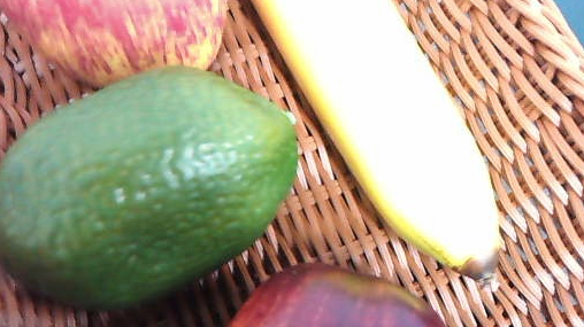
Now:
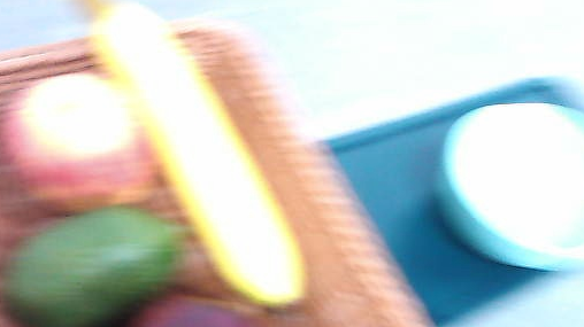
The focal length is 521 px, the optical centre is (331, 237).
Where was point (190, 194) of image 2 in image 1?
[306, 48]
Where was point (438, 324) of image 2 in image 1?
out of view
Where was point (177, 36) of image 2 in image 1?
out of view
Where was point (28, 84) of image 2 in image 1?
out of view
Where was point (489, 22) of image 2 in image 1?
out of view
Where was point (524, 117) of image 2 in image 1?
out of view
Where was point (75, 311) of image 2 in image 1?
[113, 268]
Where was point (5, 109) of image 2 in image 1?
out of view
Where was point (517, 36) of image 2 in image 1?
out of view
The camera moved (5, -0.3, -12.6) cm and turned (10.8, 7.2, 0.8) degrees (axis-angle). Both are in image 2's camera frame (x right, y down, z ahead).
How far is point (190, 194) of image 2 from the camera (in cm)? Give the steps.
Same point in image 1: (306, 48)
Lens distortion: small
Corrected for the turn = (306, 48) rotated by (-10.8, -7.2, -0.8) degrees = (240, 152)
Disparity in x = 240 - 190 = 50 px
Pixels from centre = 240 - 331 = -91 px
Depth = (focal length * move right - pixels from centre * move ahead) / disparity = (521 * 5 - (-91) * (-12.6)) / 50 = (2605 - 1146.6) / 50 = 1458.4 / 50 = 29.2 cm
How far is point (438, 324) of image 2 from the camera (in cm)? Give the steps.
Same point in image 1: out of view, so can't triangulate
Depth by eye ~ 33.1 cm
